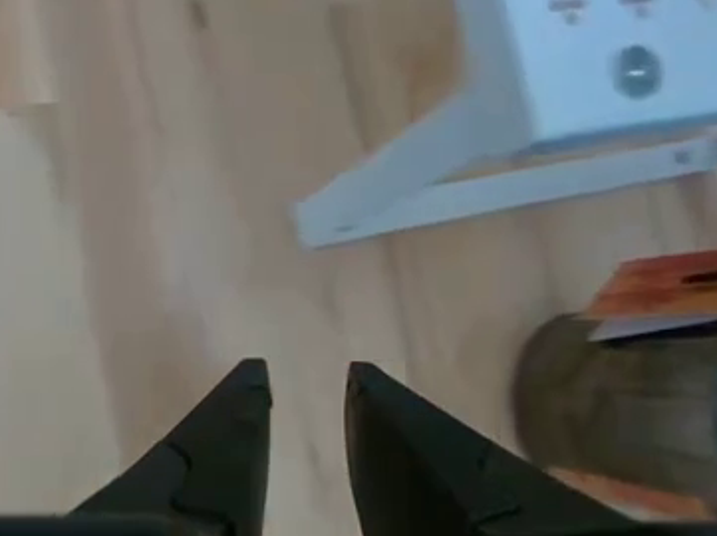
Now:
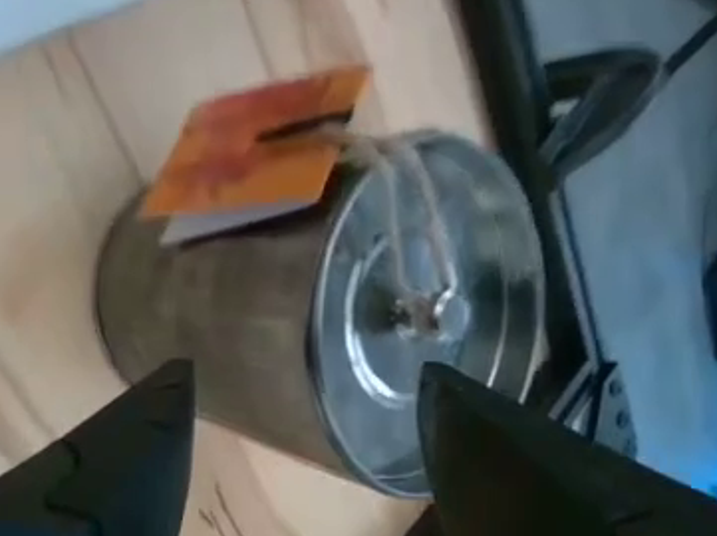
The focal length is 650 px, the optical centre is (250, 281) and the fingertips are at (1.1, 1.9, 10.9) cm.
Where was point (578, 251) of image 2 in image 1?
out of view
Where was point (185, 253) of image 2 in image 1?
[611, 347]
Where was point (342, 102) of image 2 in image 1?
out of view
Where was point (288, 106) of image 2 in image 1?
[707, 264]
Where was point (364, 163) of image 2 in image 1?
out of view
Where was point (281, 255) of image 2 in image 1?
[696, 351]
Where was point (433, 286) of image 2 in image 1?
out of view
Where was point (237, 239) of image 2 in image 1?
[659, 339]
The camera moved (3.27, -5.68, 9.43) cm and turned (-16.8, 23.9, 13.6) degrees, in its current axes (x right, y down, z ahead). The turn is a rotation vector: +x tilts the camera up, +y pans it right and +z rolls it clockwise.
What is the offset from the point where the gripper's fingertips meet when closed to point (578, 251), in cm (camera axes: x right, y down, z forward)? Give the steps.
In image 1: out of view, so can't triangulate
Depth ~ 31.7 cm
Right of the camera ~ 16.2 cm
Down from the camera ~ -1.5 cm
Offset = (right, down, depth) - fingertips = (16.2, -1.5, 31.7) - (1.1, 1.9, 10.9) = (15.1, -3.4, 20.8) cm
Between the fingers? no
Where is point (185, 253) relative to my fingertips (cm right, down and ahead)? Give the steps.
In image 1: (611, 347)
Lens distortion: small
Without the rotation = (611, 347) rotated by (16.8, -23.9, -13.6) degrees = (297, 109)
Parallax in y = 109 - 253 = -144 px
Pixels from centre = 109 - 281 = -172 px
Depth = (focal length * move down - pixels from centre * move ahead) / parallax = (650 * (-5.68) - (-172) * 9.43) / (-144) = (-3692 - (-1621.96)) / (-144) = -2070.04 / (-144) = 14.4 cm
Right of the camera = (x - centre x) * depth / focal length = (185 - 250) * 14.4 / 650 = -1.4 cm
Down from the camera = (y - centre y) * depth / focal length = (253 - 281) * 14.4 / 650 = -0.6 cm
Offset = (right, down, depth) - fingertips = (-1.4, -0.6, 14.4) - (1.1, 1.9, 10.9) = (-2.5, -2.5, 3.5) cm
Between the fingers? no
